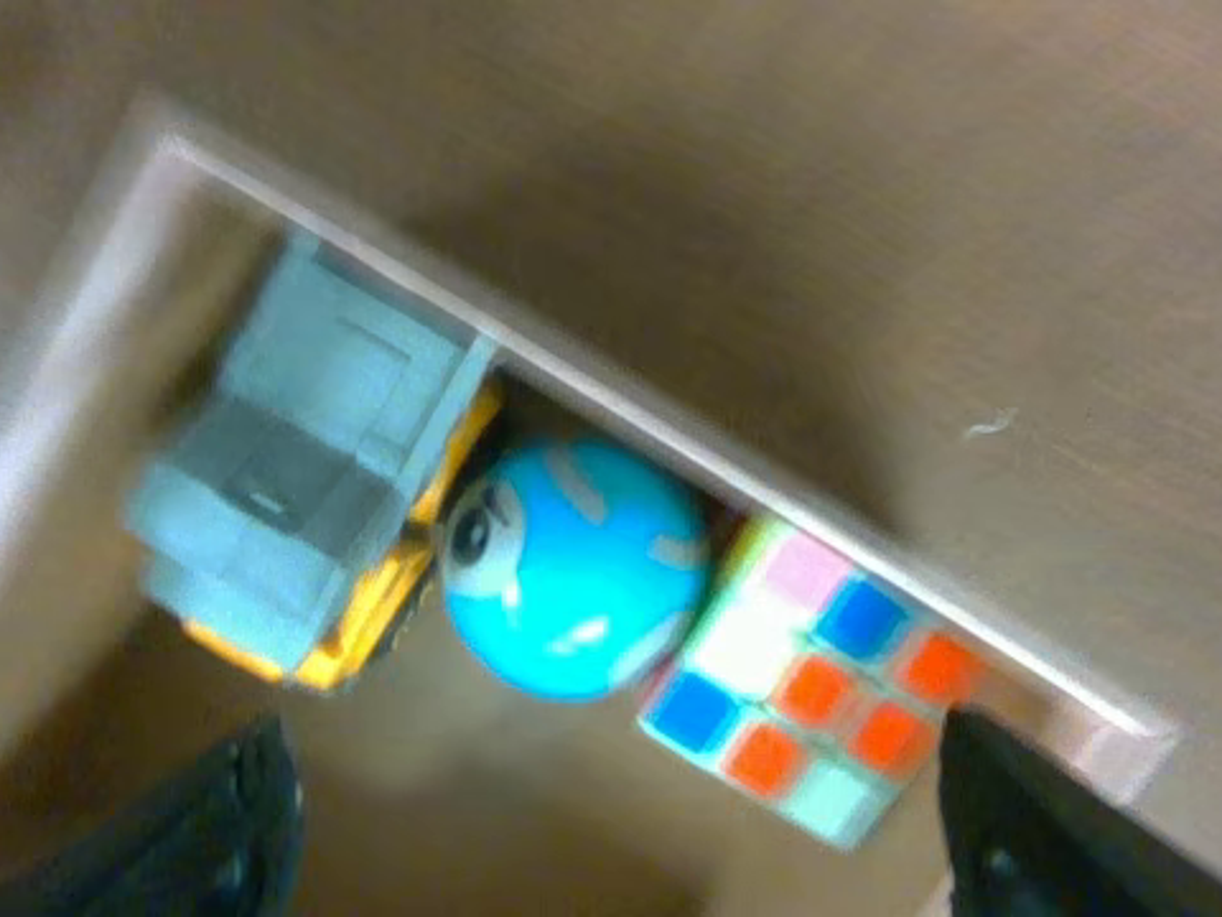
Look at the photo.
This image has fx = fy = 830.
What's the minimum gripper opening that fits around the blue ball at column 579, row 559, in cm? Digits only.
5.6

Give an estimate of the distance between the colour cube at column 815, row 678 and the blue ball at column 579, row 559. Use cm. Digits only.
5.9

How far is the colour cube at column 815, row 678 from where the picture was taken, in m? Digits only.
0.181

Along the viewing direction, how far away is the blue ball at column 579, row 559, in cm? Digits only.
17.2

